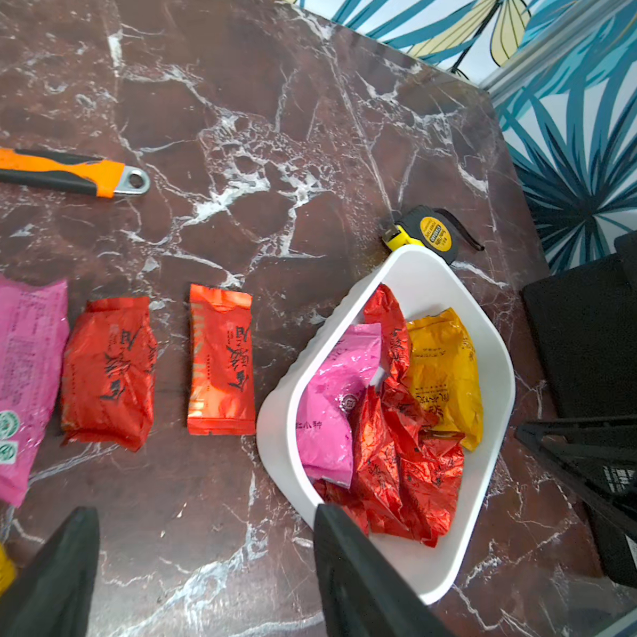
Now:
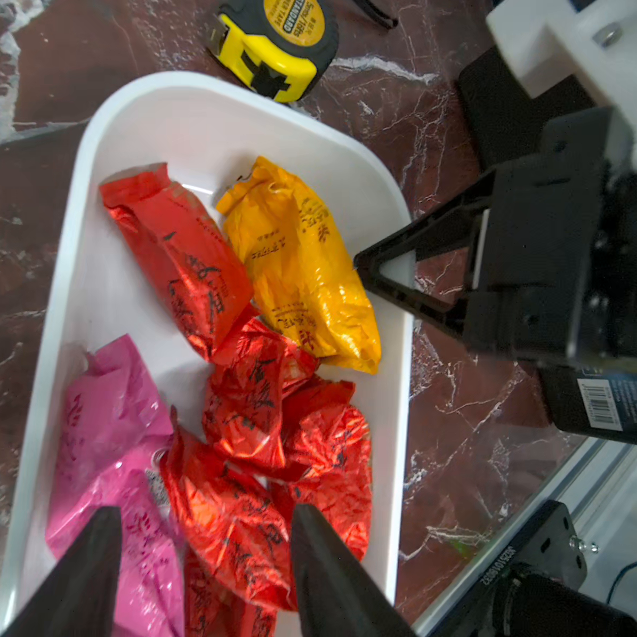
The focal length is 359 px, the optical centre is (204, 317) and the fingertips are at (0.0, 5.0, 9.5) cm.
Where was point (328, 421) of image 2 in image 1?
[442, 447]
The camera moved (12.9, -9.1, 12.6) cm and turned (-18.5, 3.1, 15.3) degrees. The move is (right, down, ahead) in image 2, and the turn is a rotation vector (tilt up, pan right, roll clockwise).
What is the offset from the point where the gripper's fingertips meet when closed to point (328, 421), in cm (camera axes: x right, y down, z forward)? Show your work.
Same point in image 1: (442, 447)
Lens distortion: small
With the camera's turn undone = (442, 447) rotated by (18.5, -3.1, -15.3) degrees = (417, 266)
Disparity in y = 266 - 421 = -155 px
Pixels from centre = 266 - 317 = -51 px
Depth = (focal length * move down - pixels from centre * move ahead) / disparity = (359 * (-9.1) - (-51) * 12.6) / (-155) = (-3266.9 - (-642.6)) / (-155) = -2624.3 / (-155) = 16.9 cm
Right of the camera ≈ 5.9 cm
Down from the camera ≈ 4.7 cm
From the fingertips = (right, down, depth) - fingertips = (5.9, 4.7, 16.9) - (0.0, 5.0, 9.5) = (5.9, -0.3, 7.4) cm
Is that point where the fingertips would close? no
